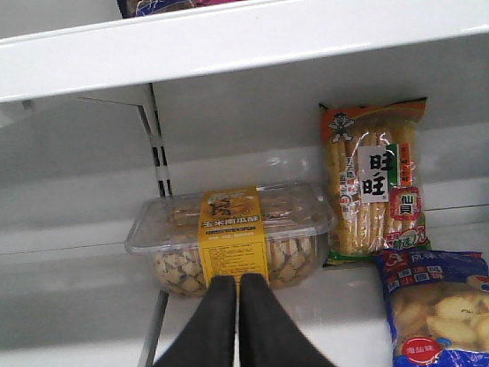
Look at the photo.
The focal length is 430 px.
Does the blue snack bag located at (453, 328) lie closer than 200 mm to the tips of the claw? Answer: no
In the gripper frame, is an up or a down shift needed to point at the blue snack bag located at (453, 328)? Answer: down
